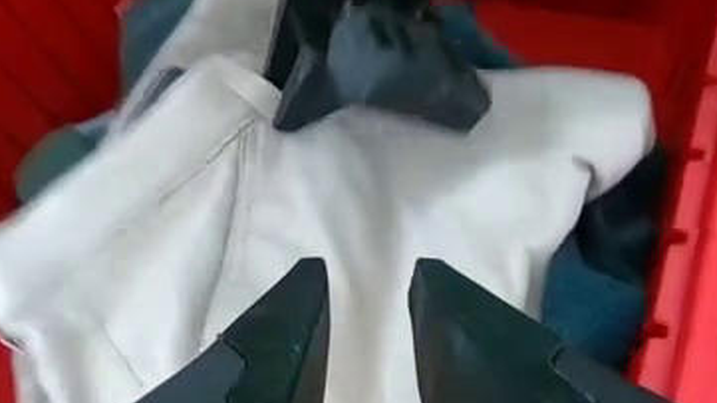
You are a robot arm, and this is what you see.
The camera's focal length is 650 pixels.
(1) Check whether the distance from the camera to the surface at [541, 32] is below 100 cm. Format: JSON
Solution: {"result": true}
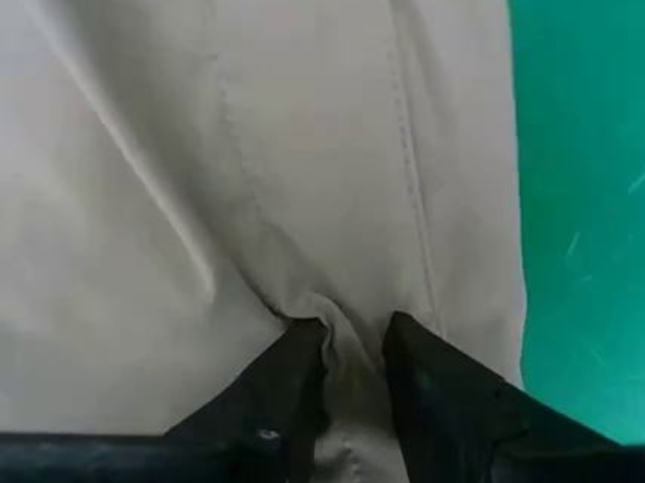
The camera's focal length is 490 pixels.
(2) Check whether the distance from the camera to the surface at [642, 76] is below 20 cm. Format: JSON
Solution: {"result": true}
